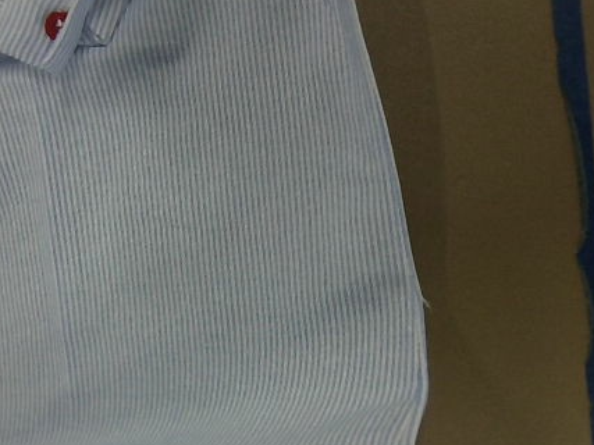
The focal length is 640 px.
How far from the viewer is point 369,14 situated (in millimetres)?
249

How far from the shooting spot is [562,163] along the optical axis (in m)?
0.238

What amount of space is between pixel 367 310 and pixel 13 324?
155 mm

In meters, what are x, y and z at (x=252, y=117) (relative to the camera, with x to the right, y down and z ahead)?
(-0.018, -0.042, 0.255)

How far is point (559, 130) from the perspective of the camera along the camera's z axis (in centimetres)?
23.8

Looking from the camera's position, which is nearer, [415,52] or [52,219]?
[415,52]

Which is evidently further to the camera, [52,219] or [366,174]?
[52,219]

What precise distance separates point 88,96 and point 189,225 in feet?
0.228

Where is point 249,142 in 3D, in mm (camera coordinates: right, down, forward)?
(-19, -32, 255)

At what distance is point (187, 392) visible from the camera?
263 millimetres

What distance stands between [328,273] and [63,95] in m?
0.133

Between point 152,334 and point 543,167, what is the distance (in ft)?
0.548

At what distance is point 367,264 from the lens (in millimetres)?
243

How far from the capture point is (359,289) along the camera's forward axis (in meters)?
0.244

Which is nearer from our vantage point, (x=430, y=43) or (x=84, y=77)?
(x=430, y=43)

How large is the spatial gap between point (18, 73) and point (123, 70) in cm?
4.7

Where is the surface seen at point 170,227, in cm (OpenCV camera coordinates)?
(-5.2, 0.2, 26.2)

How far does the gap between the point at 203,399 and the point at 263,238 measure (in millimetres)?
70

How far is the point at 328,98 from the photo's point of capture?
24.9 centimetres

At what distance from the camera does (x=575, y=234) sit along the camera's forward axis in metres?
0.239

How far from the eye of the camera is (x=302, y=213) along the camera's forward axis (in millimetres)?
252
